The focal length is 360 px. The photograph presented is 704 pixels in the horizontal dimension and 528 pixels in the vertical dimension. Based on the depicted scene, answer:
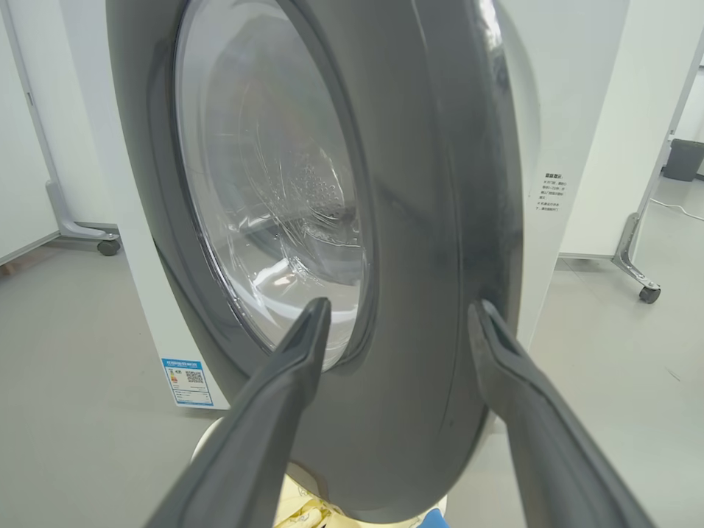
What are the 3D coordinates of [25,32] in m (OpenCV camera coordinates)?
(-0.886, -0.628, 1.016)

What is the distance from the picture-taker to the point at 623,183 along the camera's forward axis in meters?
1.04

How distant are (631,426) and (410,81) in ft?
2.71

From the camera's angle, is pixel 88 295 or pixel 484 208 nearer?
pixel 484 208

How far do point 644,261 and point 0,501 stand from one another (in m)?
1.82

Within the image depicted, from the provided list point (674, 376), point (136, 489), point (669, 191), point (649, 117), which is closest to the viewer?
point (136, 489)

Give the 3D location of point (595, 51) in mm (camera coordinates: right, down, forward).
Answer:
(253, -224, 340)

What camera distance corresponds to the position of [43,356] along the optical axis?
833 millimetres

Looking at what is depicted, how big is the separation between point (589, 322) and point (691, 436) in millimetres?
368

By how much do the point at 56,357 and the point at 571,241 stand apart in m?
1.43

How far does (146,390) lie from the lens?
0.74 metres

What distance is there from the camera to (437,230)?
11.6 cm

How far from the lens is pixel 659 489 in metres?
0.52

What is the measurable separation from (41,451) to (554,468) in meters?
0.83

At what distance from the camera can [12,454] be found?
624mm

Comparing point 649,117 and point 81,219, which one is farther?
point 81,219

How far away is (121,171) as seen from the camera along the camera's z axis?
46.5 centimetres

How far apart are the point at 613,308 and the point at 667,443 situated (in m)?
0.48

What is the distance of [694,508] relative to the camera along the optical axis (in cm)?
49.1

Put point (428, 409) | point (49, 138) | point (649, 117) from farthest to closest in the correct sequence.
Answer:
point (49, 138), point (649, 117), point (428, 409)

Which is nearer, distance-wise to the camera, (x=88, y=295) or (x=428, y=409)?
(x=428, y=409)

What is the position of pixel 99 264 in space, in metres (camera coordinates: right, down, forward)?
(-0.780, 0.000, 1.205)

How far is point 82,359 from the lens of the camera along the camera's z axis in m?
0.82
